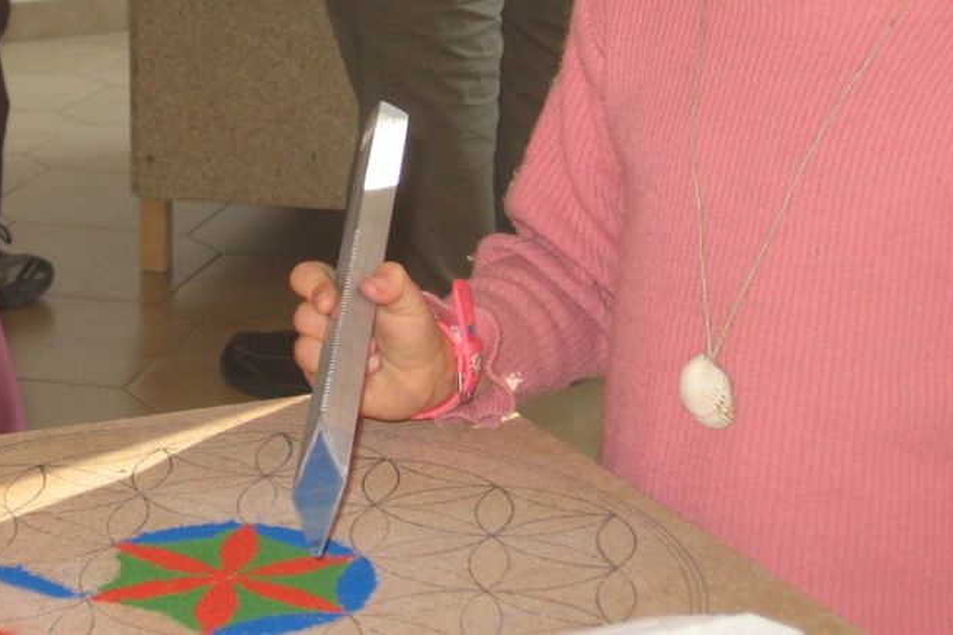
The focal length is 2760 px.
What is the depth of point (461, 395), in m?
1.461
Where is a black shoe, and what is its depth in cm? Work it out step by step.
Location: (263, 363)
Opposite edges: (222, 348), (308, 382)
Size in pixels = √((308 − 222)² + (382 − 348)²) = 92 px
Physical size ≈ 8.3 cm
Distance from the camera = focal length × physical size ÷ size in pixels = 2760 × 8.3 ÷ 92 = 249.0 cm
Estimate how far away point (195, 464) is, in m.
1.356
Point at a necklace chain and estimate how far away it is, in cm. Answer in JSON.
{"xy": [805, 162], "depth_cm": 144.7}
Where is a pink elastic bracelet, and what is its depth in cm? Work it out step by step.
Location: (461, 349)
Opposite edges: (451, 410), (467, 281)
Size in pixels = √((467 − 451)² + (410 − 281)²) = 130 px
Physical size ≈ 6.9 cm
Distance from the camera = focal length × physical size ÷ size in pixels = 2760 × 6.9 ÷ 130 = 146.5 cm
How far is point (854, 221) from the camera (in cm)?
142.8
